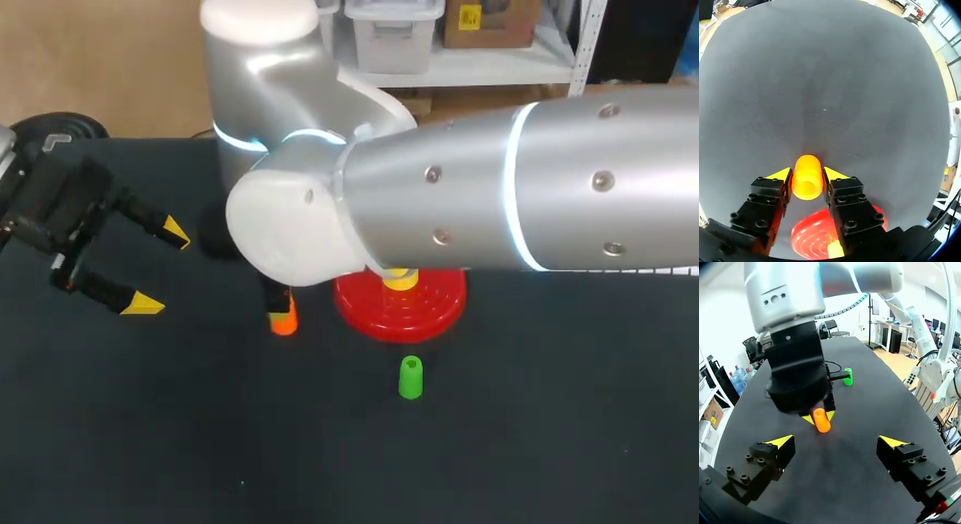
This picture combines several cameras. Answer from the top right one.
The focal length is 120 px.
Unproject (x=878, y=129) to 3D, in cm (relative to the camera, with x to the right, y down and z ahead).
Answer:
(6.4, -0.2, 14.1)

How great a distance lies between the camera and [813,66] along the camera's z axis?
0.438 feet

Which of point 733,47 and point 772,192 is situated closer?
point 772,192

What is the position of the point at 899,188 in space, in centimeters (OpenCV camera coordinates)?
(11.7, 9.2, 14.7)

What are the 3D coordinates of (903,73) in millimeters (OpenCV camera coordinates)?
(126, -92, 147)

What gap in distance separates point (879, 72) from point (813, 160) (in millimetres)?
149

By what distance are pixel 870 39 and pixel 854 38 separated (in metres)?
0.029

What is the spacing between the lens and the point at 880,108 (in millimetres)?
142

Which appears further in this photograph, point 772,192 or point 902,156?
point 902,156

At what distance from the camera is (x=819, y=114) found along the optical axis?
134mm

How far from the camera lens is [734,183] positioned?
11.9cm

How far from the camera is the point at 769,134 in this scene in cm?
12.8

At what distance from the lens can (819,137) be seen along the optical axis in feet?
0.439

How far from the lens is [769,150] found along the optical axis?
0.127 meters

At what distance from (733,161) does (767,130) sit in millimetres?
80

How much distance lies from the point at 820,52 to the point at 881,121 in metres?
0.126

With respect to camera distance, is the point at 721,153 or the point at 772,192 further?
the point at 721,153

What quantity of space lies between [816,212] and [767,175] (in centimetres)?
8.7

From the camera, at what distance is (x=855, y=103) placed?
5.45 inches

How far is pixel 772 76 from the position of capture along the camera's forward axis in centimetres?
12.8

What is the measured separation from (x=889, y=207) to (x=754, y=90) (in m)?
0.277
